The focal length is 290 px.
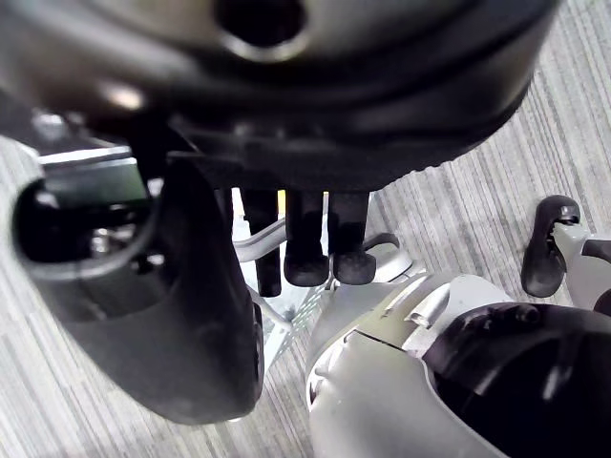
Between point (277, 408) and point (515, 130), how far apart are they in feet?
2.66

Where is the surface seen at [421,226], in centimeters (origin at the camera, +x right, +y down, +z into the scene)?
(23.2, -1.7, 60.4)

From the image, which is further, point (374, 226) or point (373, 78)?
point (374, 226)

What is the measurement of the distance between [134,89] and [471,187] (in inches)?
25.30

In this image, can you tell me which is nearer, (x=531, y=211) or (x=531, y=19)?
(x=531, y=19)

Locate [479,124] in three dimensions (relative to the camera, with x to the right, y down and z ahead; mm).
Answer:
(33, -22, 57)

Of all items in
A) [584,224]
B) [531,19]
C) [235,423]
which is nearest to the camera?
[531,19]

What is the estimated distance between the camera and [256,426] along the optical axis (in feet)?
2.42

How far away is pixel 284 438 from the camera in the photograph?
0.72 metres

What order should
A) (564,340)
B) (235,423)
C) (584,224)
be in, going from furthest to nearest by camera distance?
(235,423)
(584,224)
(564,340)

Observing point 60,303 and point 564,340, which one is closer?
point 60,303

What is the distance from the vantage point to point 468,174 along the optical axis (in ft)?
1.89

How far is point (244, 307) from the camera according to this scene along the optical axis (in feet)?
0.26

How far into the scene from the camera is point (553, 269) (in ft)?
1.80

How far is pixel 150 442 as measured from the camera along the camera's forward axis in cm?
82.2

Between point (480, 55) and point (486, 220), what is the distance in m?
0.63

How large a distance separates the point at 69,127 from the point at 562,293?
0.76m

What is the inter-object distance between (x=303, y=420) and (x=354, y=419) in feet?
2.06

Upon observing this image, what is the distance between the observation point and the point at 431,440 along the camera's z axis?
146 mm

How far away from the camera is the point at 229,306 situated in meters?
0.07

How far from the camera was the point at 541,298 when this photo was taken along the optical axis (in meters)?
0.57

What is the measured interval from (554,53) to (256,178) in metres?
0.73

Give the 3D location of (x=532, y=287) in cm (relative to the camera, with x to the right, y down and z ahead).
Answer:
(43.3, 10.3, 56.4)
